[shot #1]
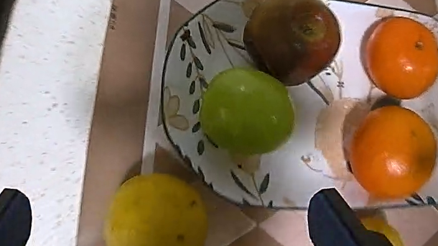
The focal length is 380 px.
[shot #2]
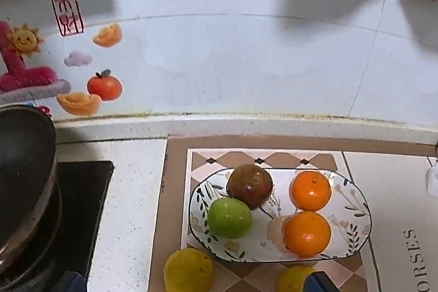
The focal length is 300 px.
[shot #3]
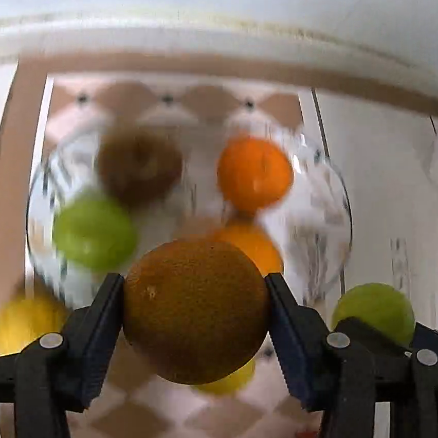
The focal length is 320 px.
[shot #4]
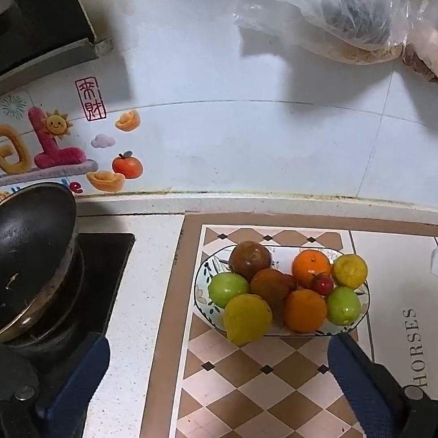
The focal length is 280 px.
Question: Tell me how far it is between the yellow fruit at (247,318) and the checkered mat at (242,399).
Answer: 4.7 in.

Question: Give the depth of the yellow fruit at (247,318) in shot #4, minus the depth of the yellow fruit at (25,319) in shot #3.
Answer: 5.9 in.

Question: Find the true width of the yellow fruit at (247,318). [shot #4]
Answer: 2.5 in.

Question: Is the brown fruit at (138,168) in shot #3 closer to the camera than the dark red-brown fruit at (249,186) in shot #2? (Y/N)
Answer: Y.

